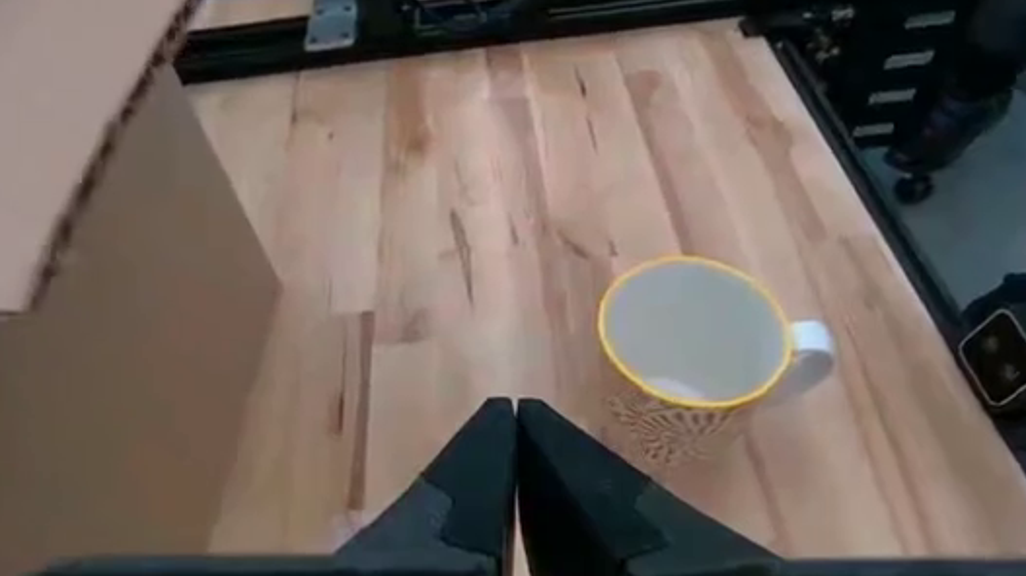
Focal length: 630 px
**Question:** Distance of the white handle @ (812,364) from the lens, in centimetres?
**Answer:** 29.8 centimetres.

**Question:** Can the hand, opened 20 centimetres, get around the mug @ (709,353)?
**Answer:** yes

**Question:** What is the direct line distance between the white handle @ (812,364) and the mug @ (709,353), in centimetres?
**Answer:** They're about 5.3 centimetres apart.

